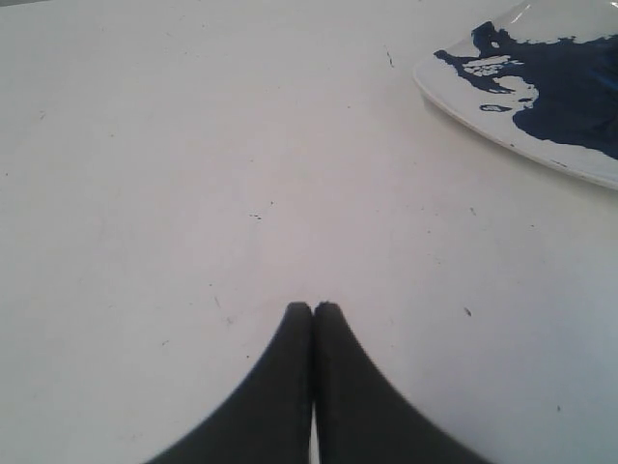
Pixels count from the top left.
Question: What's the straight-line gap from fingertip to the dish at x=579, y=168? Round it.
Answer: About 0.25 metres.

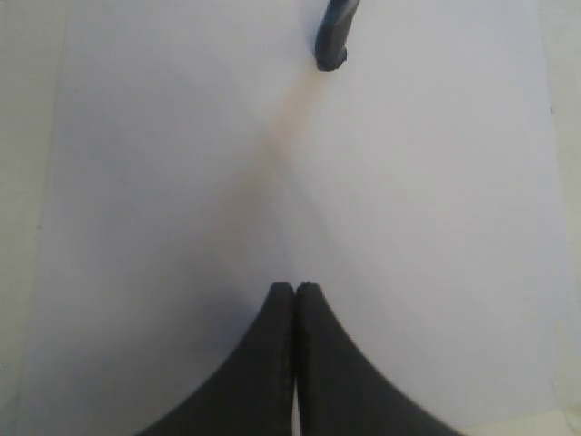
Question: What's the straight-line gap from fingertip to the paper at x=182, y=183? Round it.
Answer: About 0.05 metres.

